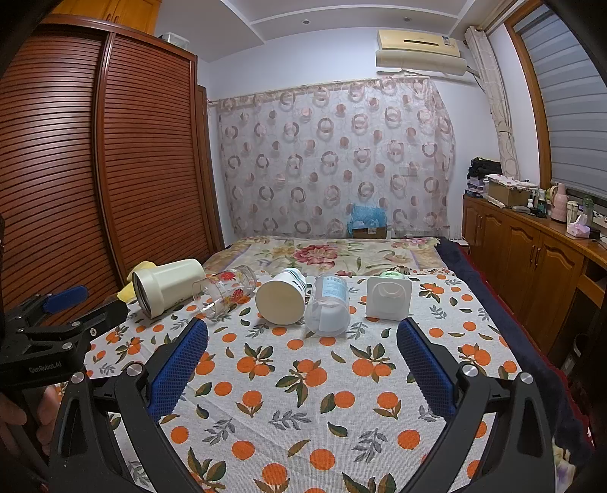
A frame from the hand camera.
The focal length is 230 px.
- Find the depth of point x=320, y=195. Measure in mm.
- Around 2190 mm.
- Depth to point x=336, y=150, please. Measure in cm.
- It's roughly 200.9 cm from the lens.
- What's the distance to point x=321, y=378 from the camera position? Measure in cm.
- I'd say 23.0 cm.
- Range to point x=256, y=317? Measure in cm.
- 35.6 cm or so.
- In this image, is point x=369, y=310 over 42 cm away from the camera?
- No.
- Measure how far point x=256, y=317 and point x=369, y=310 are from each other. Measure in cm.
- The distance is about 17.4 cm.
